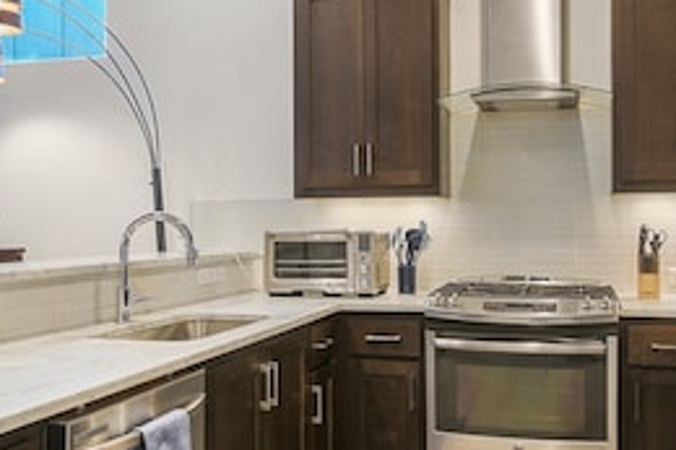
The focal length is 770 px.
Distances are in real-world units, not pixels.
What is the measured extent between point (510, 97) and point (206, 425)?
2171 mm

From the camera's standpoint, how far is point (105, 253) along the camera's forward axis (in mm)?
4703

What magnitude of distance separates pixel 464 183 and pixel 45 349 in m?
2.41

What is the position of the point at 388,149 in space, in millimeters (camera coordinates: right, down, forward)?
(249, -370, 3759)

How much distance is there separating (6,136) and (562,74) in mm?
3408

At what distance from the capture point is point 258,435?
260 cm

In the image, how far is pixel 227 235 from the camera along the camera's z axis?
440 centimetres

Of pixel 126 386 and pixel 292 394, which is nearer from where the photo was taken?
pixel 126 386

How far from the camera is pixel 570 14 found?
3.89m

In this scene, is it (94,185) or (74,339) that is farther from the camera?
(94,185)

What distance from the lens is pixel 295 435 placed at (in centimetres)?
295

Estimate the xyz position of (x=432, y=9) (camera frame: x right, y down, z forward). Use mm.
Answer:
(458, -1042, 3702)

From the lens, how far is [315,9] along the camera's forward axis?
12.6ft

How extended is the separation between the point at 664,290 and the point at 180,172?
2700mm

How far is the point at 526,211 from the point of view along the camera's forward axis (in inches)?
154

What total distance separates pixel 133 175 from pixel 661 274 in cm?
300

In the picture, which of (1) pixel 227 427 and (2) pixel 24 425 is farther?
(1) pixel 227 427

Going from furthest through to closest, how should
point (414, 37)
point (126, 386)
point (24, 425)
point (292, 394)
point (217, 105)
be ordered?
1. point (217, 105)
2. point (414, 37)
3. point (292, 394)
4. point (126, 386)
5. point (24, 425)

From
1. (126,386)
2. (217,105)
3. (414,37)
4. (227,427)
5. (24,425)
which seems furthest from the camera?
(217,105)

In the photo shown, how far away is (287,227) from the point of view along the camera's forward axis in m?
4.29

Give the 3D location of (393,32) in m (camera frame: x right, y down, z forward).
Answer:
(0.27, -0.94, 3.74)

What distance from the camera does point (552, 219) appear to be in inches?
153

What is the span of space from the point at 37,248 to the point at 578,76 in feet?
11.0
